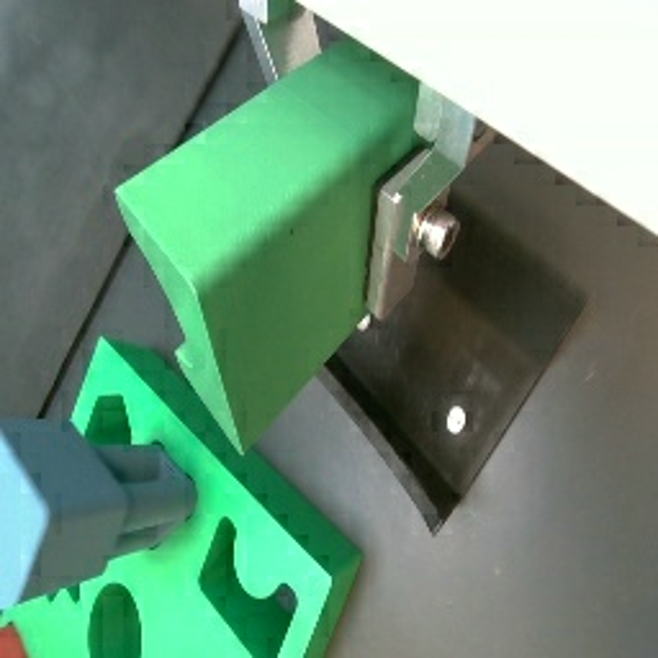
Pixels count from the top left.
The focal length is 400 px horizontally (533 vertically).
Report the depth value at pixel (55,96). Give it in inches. Roughly 13.2 in from the viewpoint.
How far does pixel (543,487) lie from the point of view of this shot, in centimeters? I'd say 21.8 cm.
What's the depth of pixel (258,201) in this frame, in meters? Looks like 0.098 m.
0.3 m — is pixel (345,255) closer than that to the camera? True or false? True
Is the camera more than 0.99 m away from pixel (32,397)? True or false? False
